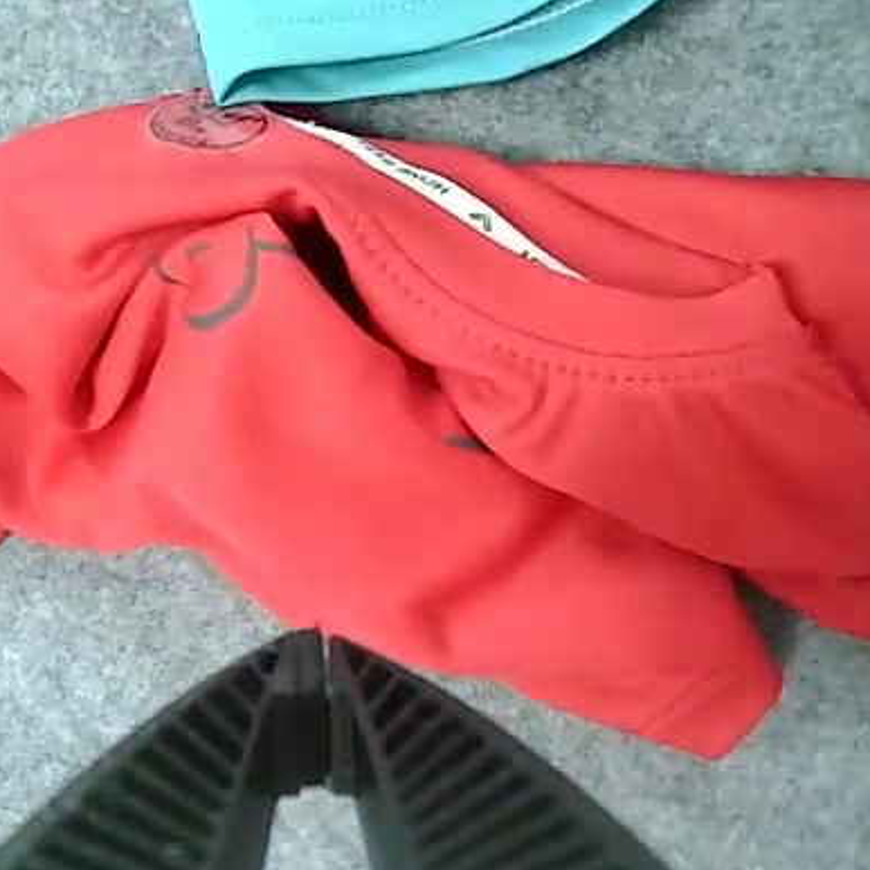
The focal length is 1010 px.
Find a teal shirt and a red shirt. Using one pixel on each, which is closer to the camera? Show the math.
Teal shirt: at (408, 1), depth ≈ 21.2 cm
Red shirt: at (522, 461), depth ≈ 19.2 cm
Compare the depths: 19.2 < 21.2
Closer to the camera: red shirt
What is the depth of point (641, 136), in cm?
22.2
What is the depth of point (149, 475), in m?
0.203
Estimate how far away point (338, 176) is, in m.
0.192
